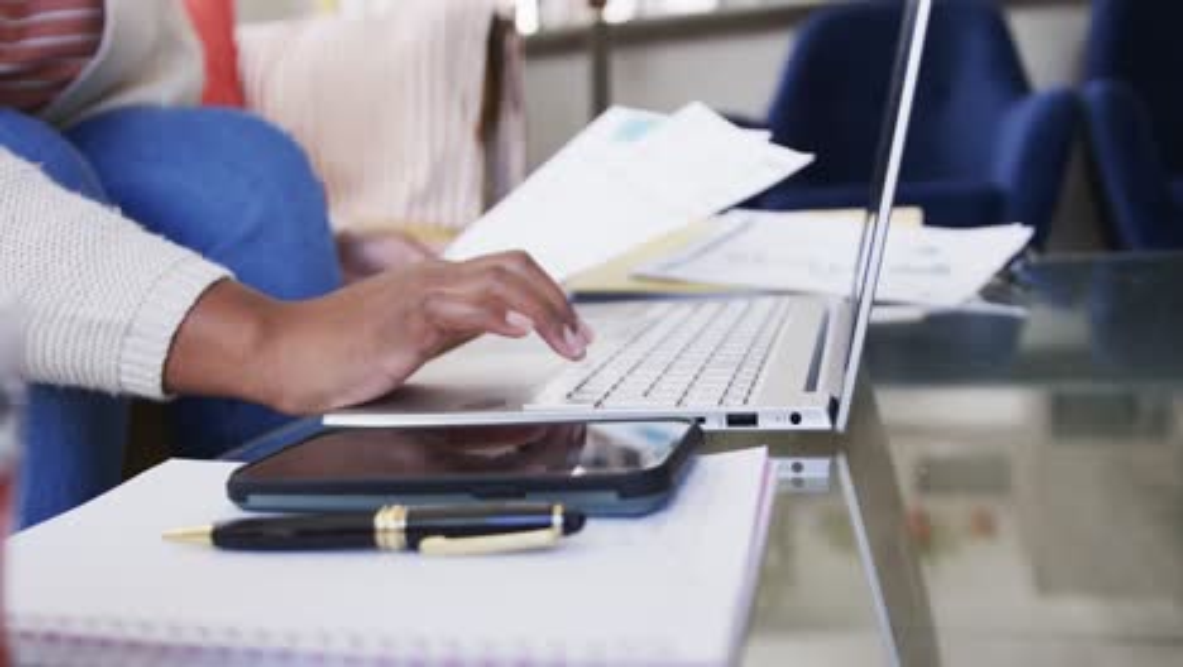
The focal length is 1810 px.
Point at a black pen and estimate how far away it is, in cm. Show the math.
Position in the image: (398, 529)
Edges: (165, 534), (580, 524)
Size in the image = sqrt((580 - 165)^2 + (534 - 524)^2) = 415 px
Actual size: about 12.9 cm
Distance = focal length * actual size / size in the image = 1810 * 12.9 / 415 = 56.3 cm
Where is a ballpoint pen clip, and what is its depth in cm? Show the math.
Position in the image: (489, 544)
Edges: (420, 549), (557, 539)
Size in the image = sqrt((557 - 420)^2 + (549 - 539)^2) = 137 px
Actual size: about 4.2 cm
Distance = focal length * actual size / size in the image = 1810 * 4.2 / 137 = 55.5 cm
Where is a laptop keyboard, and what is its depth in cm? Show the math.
Position in the image: (676, 357)
Edges: (529, 405), (784, 322)
Size in the image = sqrt((784 - 529)^2 + (405 - 322)^2) = 268 px
Actual size: about 13.8 cm
Distance = focal length * actual size / size in the image = 1810 * 13.8 / 268 = 93.2 cm
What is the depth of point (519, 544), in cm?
55.1
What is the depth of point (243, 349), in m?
0.771
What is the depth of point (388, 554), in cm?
56.3
